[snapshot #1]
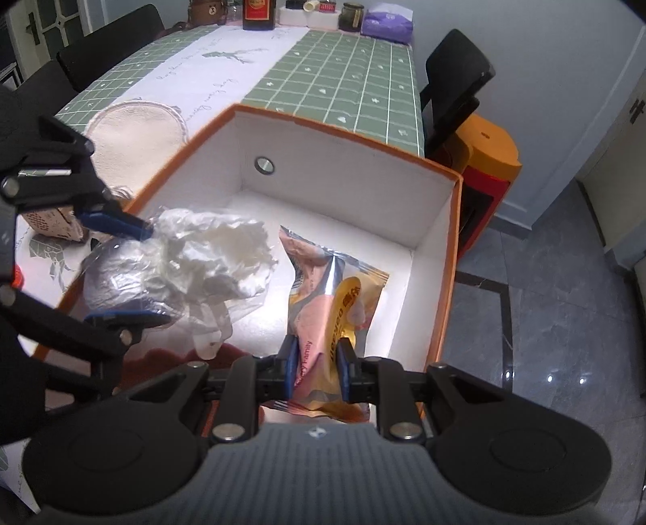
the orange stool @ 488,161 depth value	0.72 m
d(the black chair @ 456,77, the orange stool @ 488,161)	0.36 m
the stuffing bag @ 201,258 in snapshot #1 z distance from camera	0.13 m
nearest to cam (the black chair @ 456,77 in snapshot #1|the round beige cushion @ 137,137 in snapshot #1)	The round beige cushion
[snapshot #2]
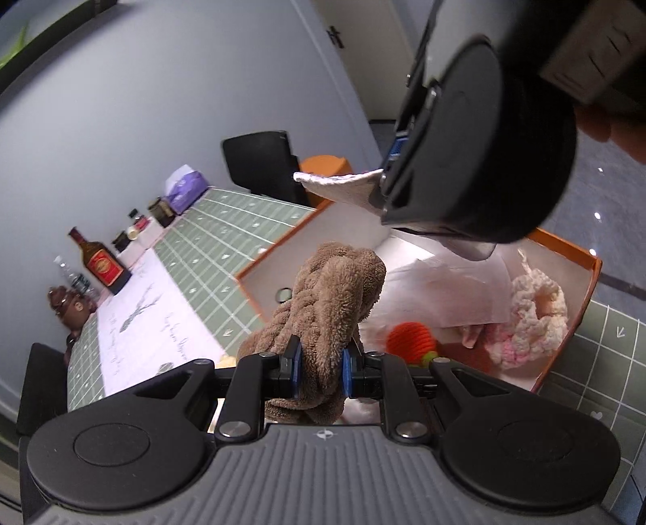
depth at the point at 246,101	1.03 m
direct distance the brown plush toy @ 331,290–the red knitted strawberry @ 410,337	0.12 m
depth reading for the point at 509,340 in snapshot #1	1.06 m
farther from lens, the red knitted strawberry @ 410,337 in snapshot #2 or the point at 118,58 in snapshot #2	The point at 118,58 in snapshot #2
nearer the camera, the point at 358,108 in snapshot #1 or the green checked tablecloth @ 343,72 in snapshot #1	The point at 358,108 in snapshot #1
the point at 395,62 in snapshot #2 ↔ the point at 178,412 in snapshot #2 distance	2.60 m
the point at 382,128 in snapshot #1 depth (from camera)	0.42 m
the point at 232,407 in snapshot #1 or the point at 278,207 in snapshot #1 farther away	The point at 278,207 in snapshot #1
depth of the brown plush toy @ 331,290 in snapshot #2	0.14 m
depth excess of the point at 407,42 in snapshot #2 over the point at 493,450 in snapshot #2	1.65 m
